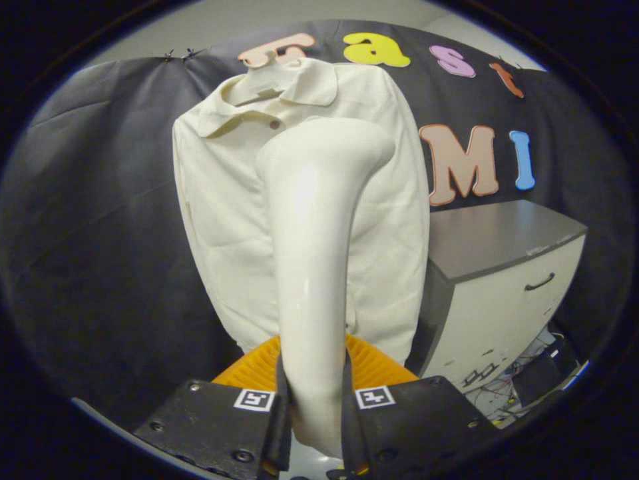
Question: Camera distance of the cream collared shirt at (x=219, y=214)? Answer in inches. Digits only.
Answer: 9.5

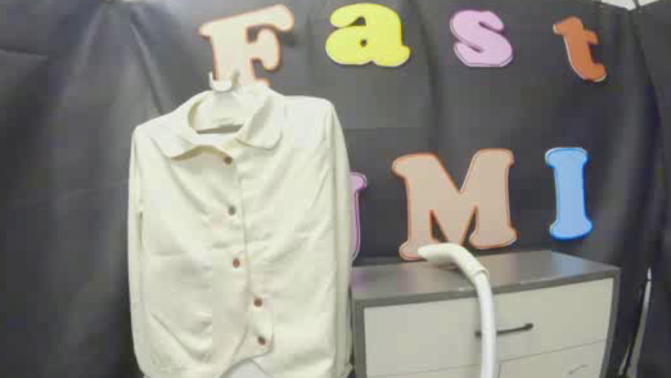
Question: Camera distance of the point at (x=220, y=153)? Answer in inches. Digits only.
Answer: 27.8

